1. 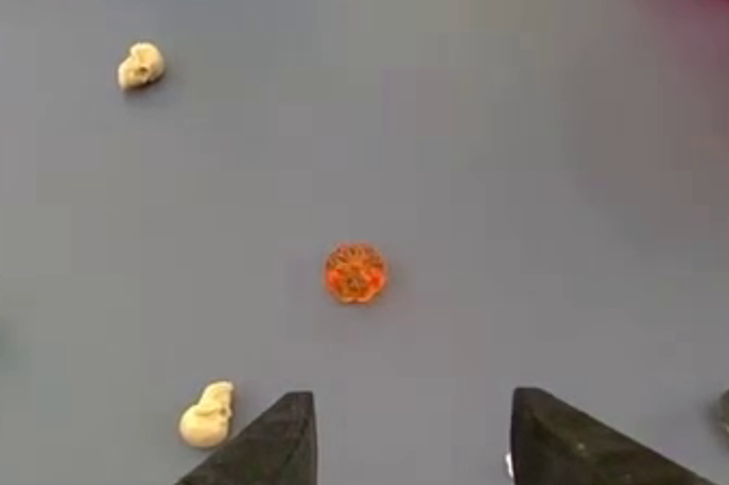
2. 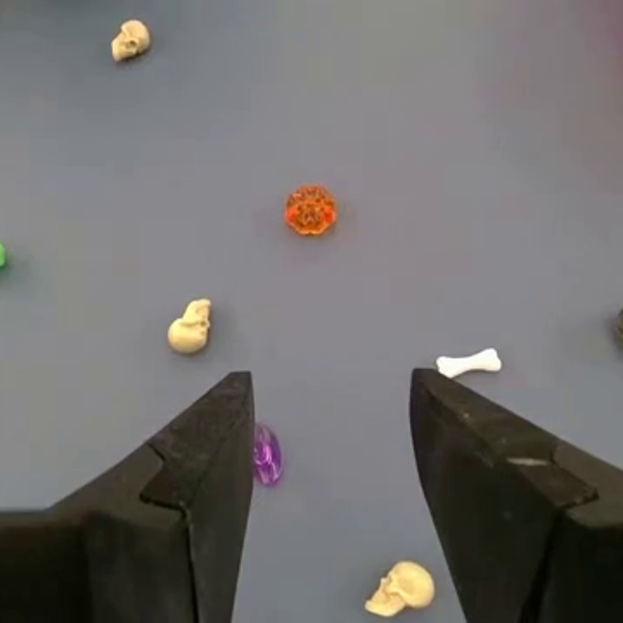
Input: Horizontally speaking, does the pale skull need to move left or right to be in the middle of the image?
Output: Left.
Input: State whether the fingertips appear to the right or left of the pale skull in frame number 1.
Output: Right.
